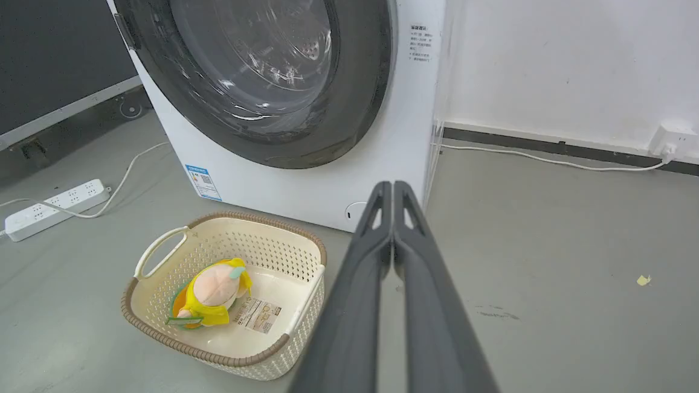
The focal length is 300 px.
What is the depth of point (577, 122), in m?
0.921
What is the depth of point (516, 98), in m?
0.929
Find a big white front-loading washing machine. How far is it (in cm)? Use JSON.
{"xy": [291, 51], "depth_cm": 49.9}
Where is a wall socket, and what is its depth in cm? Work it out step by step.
Position in the image: (675, 134)
Edges: (656, 133), (691, 147)
Size in the image = √((691 - 656)² + (147 - 133)²) = 38 px
Real size ≈ 10.9 cm
Distance = focal length × real size / size in the image = 300 × 10.9 / 38 = 86.1 cm
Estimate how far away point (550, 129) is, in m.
0.957
